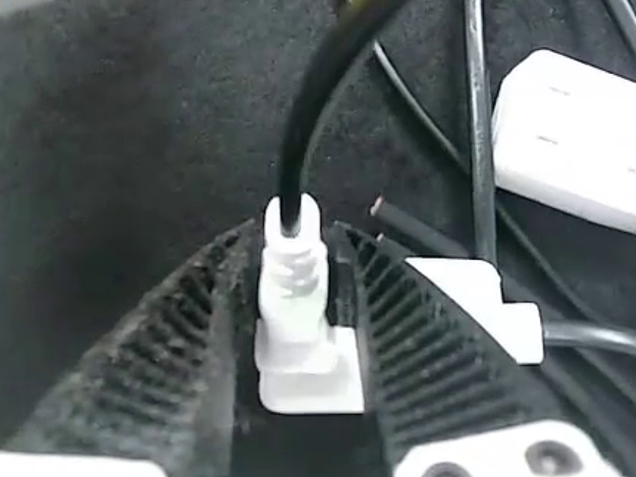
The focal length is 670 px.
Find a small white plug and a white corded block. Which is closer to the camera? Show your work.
Small white plug: at (307, 356), depth ≈ 12.4 cm
White corded block: at (582, 135), depth ≈ 14.6 cm
Compare the depths: 12.4 < 14.6
Answer: small white plug
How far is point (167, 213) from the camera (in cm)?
15.4
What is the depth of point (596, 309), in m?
0.158
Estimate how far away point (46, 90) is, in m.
0.158
